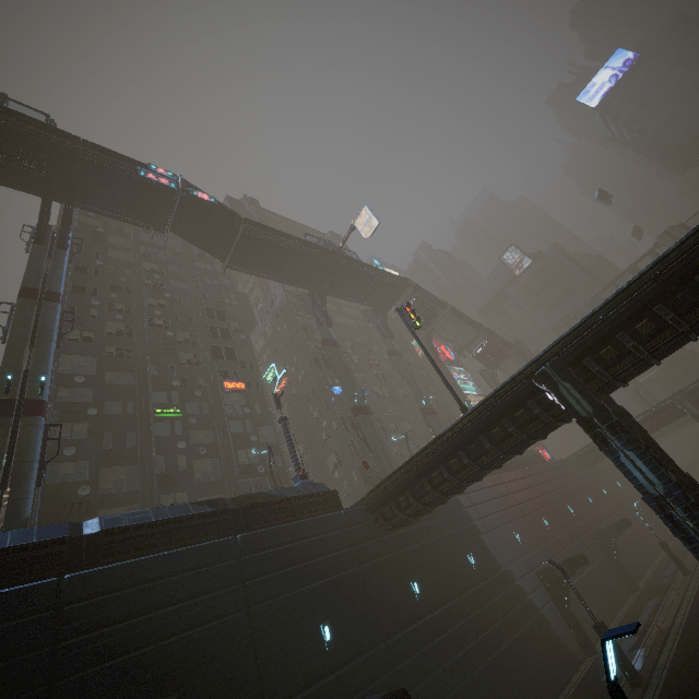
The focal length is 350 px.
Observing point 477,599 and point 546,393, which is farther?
point 477,599

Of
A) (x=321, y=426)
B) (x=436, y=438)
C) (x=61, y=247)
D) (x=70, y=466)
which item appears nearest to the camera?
(x=436, y=438)

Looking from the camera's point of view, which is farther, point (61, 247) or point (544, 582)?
point (61, 247)

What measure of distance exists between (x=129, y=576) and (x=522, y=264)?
280 feet

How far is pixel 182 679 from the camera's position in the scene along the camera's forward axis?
11.7m

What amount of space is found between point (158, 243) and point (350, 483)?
36655mm

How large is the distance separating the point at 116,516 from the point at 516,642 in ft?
72.4

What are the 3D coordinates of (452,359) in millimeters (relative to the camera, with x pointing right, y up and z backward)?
(20746, -2086, -70250)

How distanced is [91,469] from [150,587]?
1404cm

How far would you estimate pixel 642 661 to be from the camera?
18.4 metres

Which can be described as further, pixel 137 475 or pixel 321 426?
pixel 321 426

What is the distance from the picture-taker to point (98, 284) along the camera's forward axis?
110 ft

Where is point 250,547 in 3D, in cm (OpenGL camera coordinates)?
(-438, -878, -1548)

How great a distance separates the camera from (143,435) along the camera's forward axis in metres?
27.2

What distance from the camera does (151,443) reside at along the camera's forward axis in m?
26.0

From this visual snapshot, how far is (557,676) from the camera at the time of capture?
65.8 feet

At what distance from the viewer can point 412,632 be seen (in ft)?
55.4

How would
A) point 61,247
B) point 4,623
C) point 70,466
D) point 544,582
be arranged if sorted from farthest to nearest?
1. point 61,247
2. point 544,582
3. point 70,466
4. point 4,623

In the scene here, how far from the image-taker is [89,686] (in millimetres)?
10367

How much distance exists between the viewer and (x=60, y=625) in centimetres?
1092

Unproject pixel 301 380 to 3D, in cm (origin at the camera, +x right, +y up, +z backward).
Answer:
(-616, -403, -4528)

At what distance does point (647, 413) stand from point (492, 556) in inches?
1099

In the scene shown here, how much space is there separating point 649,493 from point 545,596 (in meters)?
17.3
